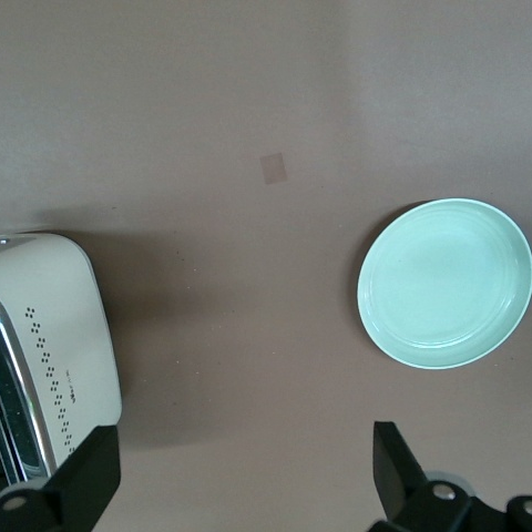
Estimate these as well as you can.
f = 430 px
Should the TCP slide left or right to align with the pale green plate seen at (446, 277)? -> right
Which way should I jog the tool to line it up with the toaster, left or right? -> left
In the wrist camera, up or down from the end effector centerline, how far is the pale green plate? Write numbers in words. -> up: one inch
